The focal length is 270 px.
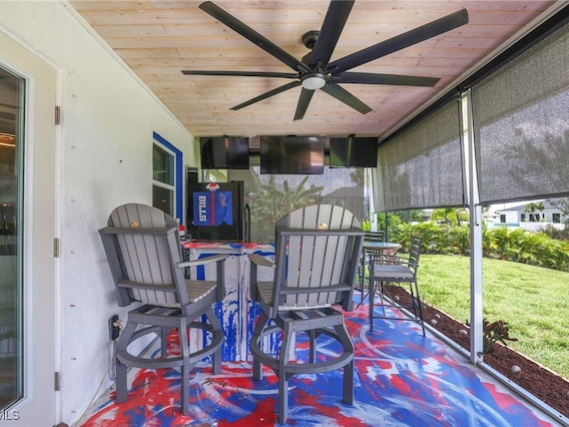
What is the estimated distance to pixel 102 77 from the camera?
6.33 ft

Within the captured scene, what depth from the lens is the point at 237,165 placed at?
4.33m

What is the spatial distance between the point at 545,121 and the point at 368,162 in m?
2.69

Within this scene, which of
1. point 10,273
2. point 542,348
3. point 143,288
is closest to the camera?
point 10,273

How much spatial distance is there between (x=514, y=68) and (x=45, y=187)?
3.25 meters

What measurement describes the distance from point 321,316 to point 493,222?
221 inches

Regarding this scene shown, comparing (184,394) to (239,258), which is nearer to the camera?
(184,394)

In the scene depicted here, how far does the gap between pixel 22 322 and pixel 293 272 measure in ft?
4.88

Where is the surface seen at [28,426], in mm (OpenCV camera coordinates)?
(-1351, 1120, 1322)

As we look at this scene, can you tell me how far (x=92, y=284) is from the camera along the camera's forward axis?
1.78 metres

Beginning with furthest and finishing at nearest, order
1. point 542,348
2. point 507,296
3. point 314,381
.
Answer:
point 507,296
point 542,348
point 314,381

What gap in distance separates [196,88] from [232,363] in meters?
2.69

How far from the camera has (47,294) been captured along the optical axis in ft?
4.70

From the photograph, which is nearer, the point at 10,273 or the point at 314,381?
the point at 10,273

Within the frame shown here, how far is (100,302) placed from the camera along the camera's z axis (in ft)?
6.11

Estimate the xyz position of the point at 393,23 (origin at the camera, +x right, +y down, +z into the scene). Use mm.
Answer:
(730, -1291, 1844)

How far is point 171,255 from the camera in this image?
1.52 m

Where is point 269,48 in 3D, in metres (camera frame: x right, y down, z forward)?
(-0.09, -1.00, 1.60)

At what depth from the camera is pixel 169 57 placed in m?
2.17

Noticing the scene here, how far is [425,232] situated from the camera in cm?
642

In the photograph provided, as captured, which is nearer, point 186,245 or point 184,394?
point 184,394

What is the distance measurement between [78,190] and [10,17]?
3.00 feet

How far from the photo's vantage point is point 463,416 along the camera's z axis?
1.81 m
